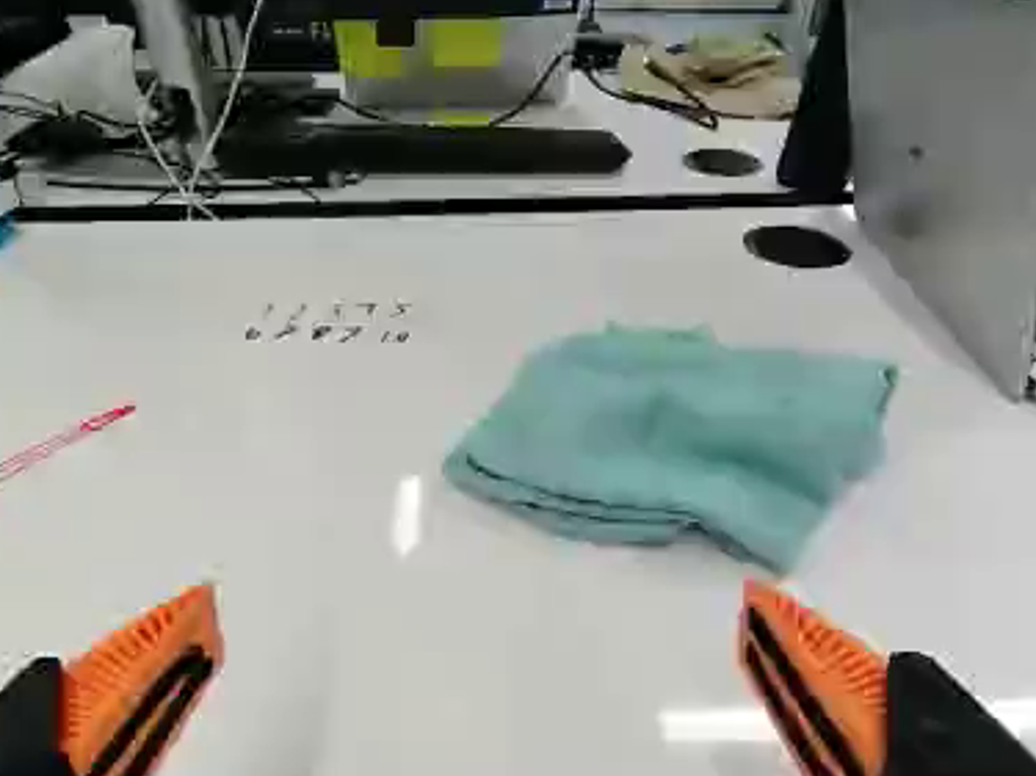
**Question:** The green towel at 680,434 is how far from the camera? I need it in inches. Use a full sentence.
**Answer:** Measured from the camera, the green towel at 680,434 is 12.7 in away.

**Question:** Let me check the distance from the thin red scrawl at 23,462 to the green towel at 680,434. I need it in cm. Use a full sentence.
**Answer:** The distance separating the thin red scrawl at 23,462 and the green towel at 680,434 is roughly 34.4 cm.

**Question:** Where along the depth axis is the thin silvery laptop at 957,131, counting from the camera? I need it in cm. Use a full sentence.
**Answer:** From the viewpoint of this photo, the thin silvery laptop at 957,131 is 38.7 cm away.

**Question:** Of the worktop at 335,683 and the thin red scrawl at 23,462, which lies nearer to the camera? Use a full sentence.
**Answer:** Out of the worktop at 335,683 and the thin red scrawl at 23,462, closest to the camera is the worktop.

